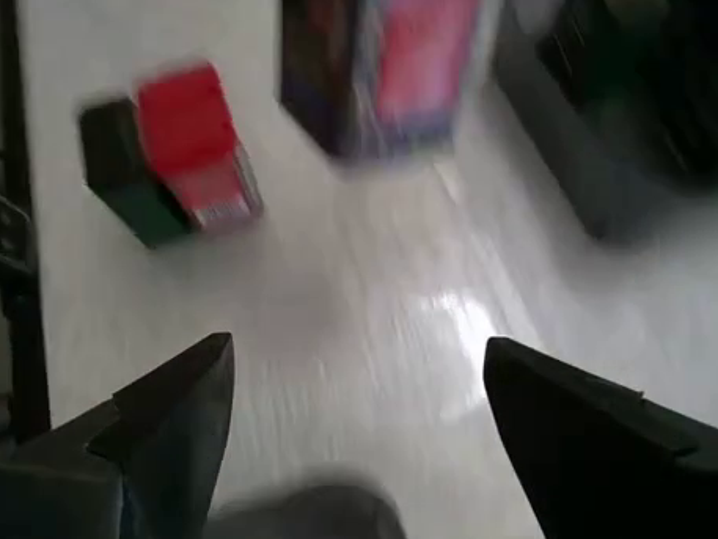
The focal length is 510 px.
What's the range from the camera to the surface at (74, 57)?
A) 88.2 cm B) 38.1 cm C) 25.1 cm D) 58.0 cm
B)
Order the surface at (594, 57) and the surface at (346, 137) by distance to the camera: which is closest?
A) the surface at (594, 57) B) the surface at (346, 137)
B)
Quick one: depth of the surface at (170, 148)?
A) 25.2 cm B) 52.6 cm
A)
